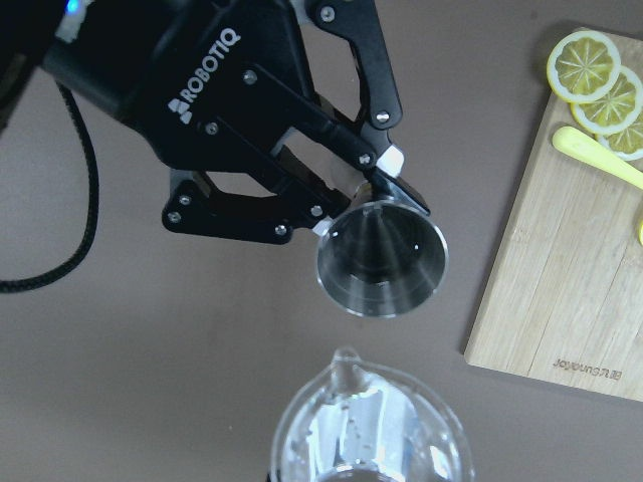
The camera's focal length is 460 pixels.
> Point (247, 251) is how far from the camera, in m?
It's roughly 0.477 metres from the lens.
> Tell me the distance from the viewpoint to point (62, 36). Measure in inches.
It's roughly 6.2 inches from the lens.
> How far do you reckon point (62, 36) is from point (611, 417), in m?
0.597 metres or so.
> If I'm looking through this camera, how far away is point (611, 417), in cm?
Around 50.8 centimetres.
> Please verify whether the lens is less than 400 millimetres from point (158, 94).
Yes
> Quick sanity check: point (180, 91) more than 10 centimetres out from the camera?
Yes
